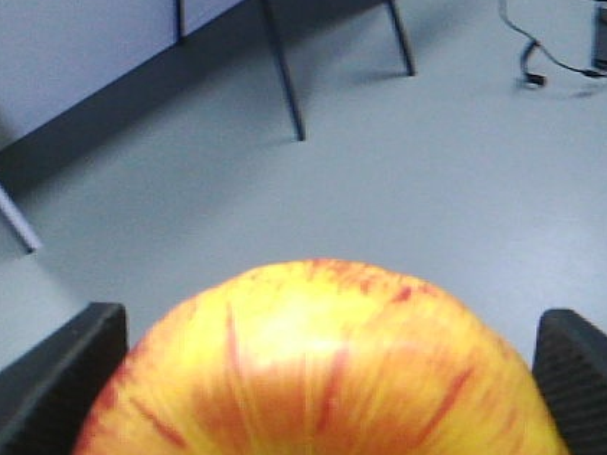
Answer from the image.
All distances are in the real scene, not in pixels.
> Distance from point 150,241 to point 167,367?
151 cm
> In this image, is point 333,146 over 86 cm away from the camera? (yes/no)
Yes
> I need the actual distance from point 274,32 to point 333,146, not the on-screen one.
30 cm
